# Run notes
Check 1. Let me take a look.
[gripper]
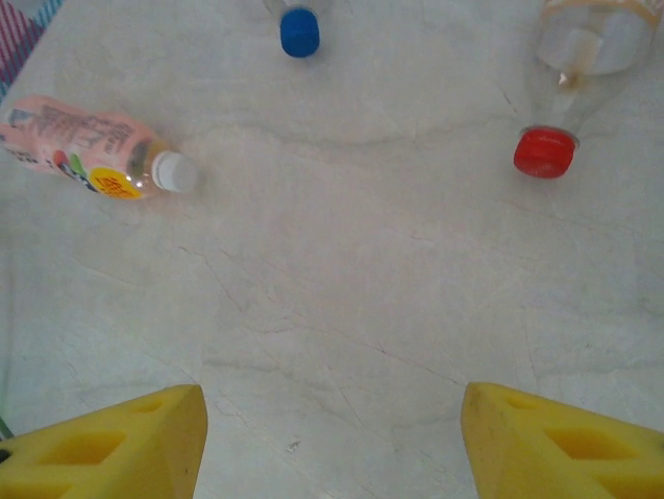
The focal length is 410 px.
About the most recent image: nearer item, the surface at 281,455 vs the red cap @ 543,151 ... red cap @ 543,151
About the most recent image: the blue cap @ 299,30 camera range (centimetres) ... 30.7
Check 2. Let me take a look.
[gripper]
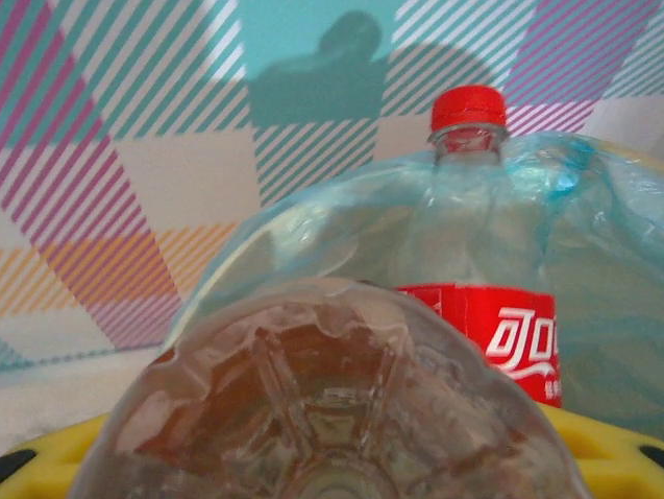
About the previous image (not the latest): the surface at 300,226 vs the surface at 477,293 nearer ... surface at 477,293
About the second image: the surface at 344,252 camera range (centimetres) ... 19.2
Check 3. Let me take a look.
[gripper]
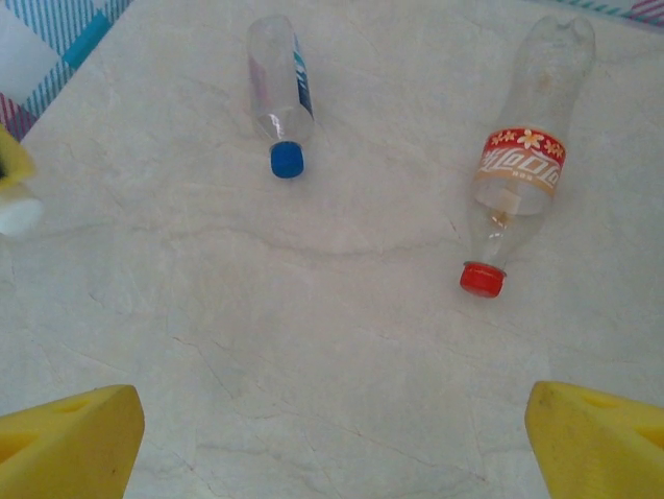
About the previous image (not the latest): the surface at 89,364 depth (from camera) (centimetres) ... 43.0
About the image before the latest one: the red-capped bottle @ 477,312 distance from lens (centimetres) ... 13.0
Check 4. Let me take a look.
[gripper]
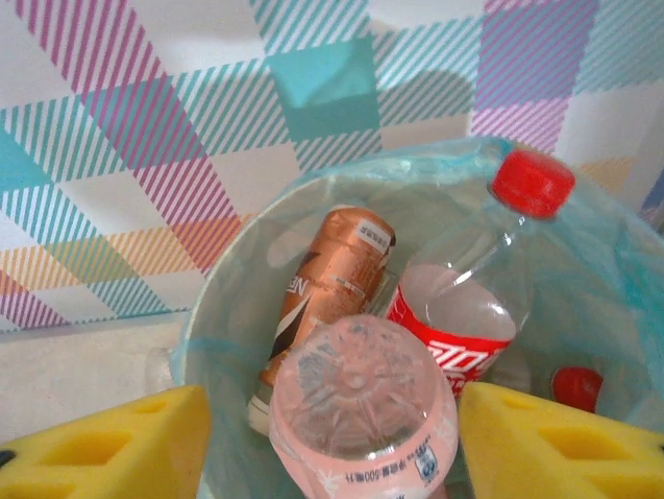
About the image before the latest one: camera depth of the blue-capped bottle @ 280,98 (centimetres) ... 39.3
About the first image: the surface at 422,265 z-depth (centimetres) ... 27.8
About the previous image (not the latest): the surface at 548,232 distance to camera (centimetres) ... 34.7
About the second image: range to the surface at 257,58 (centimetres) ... 23.3
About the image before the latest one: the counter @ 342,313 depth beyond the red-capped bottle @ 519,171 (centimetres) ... 5.6
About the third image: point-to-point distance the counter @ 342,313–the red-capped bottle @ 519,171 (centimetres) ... 18.2
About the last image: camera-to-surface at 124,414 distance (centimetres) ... 7.4
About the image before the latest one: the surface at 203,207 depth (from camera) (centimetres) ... 42.2
